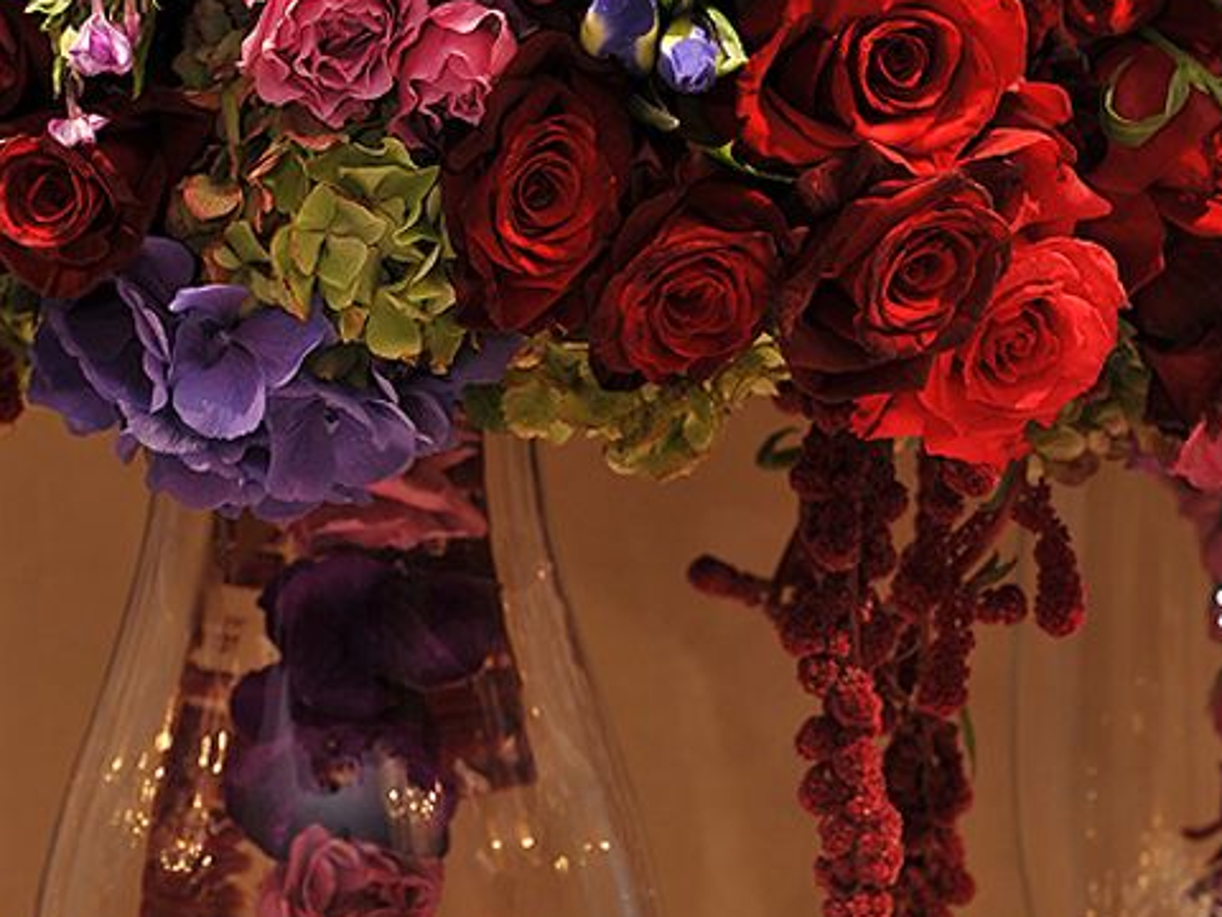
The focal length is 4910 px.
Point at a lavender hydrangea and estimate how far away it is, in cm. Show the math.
Pixel: (230, 393)
Edges: (42, 332), (441, 447)
Span in pixels = sqrt((441 - 42)^2 + (447 - 332)^2) = 415 px
Physical span ≈ 9.2 cm
Depth = focal length * physical span / span in pixels = 4910 * 9.2 / 415 = 108.8 cm
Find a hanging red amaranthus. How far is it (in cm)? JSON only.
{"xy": [894, 821], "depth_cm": 112.8}
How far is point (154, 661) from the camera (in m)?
1.194
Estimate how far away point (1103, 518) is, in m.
1.323
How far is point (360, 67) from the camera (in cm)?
103.9
